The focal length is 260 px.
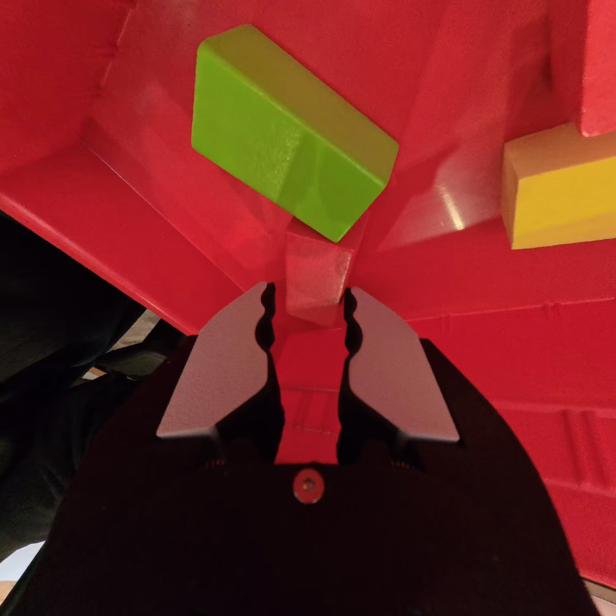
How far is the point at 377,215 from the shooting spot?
119 millimetres

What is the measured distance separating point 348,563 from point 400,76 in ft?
0.394

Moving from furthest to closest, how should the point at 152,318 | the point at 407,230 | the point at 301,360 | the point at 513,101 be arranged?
1. the point at 152,318
2. the point at 301,360
3. the point at 407,230
4. the point at 513,101

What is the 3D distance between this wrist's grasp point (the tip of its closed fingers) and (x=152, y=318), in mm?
1315

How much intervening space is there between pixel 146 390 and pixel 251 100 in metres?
0.085

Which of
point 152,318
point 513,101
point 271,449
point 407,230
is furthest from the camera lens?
point 152,318

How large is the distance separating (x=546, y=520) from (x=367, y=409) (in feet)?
0.123

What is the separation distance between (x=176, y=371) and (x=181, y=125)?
10.7cm

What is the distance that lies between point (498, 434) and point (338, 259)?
75 millimetres

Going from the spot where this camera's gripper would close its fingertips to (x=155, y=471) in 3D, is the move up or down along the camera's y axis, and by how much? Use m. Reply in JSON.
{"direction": "down", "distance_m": 0.044}

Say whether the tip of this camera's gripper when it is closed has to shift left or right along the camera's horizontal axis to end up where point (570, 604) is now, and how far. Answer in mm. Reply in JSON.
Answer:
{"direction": "right", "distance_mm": 41}

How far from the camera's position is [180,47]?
9.1 centimetres

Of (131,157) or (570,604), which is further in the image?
(131,157)

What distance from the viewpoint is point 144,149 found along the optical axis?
0.129 m

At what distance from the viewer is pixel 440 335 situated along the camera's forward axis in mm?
151

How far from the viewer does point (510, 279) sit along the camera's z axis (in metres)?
0.123

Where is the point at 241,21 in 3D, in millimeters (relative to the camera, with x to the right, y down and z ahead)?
(-21, -90, 81)

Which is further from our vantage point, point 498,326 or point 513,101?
point 498,326

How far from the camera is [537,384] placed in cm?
11.3

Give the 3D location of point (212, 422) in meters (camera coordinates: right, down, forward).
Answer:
(-0.024, 0.028, 0.064)

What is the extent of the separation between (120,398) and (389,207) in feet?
1.013

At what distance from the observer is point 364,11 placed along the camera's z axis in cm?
7.2

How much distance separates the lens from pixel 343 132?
7.8 centimetres

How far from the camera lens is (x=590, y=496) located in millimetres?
89

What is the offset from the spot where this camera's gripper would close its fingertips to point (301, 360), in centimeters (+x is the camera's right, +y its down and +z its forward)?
(-0.5, 5.2, 6.4)

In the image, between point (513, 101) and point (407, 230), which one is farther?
point (407, 230)

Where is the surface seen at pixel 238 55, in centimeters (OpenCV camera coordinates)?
(-1.9, -6.8, 7.0)
